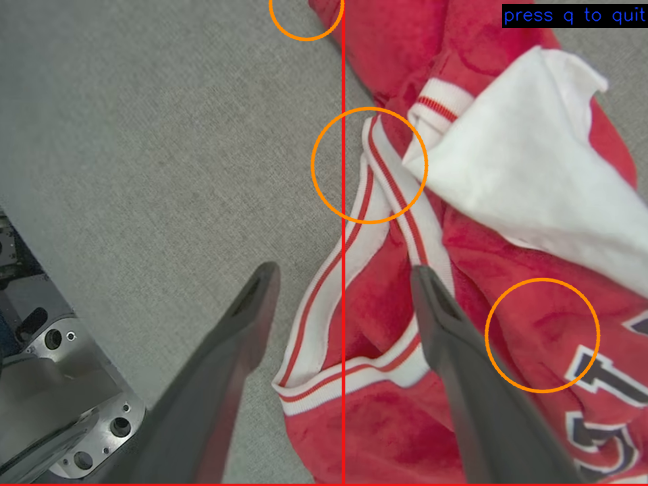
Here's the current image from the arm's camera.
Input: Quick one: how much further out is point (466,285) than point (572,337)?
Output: Approximately 3.9 centimetres.
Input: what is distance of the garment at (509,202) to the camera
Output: Approximately 11.2 centimetres.
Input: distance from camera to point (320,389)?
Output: Approximately 17.6 centimetres.
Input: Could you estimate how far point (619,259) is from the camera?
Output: Approximately 10.4 centimetres.
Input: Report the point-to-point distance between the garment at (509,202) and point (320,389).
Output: Approximately 12.9 centimetres.
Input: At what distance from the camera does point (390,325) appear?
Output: Approximately 15.3 centimetres.
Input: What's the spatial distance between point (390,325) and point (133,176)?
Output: Approximately 17.1 centimetres.
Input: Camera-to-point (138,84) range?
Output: Approximately 19.6 centimetres.
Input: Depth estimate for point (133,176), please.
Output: Approximately 19.9 centimetres.
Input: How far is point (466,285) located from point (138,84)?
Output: Approximately 21.4 centimetres.
